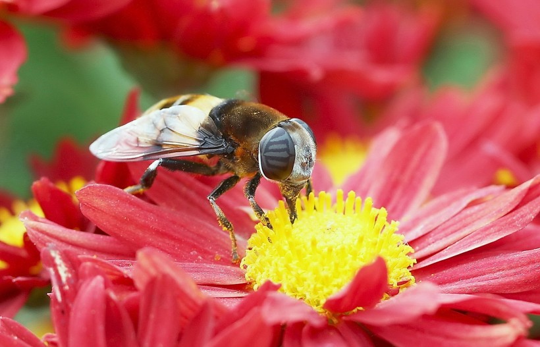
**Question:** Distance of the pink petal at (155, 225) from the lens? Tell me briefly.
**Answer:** The distance between the lens and the pink petal at (155, 225) is 6.1 cm.

